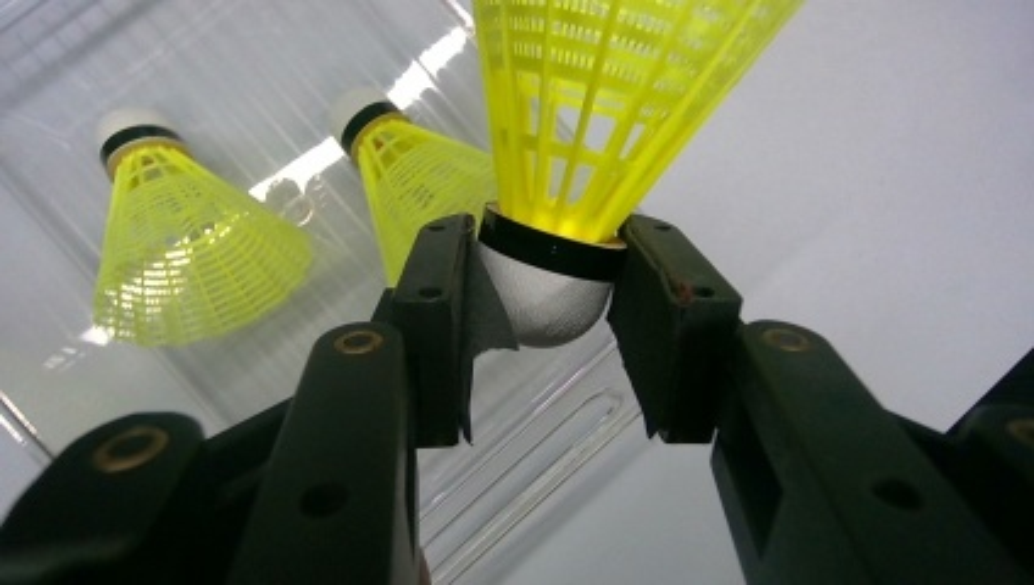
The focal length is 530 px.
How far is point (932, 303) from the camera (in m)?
0.229
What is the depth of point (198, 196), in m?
0.169
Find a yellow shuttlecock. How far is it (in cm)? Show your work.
Pixel: (427, 176)
Opposite edges: (367, 189), (480, 149)
Size in the image = sqrt((480 - 367)**2 + (189 - 149)**2) = 120 px
True size ~ 4.0 cm
Distance = focal length * true size / size in the image = 530 * 4.0 / 120 = 17.7 cm
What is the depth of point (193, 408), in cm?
20.2
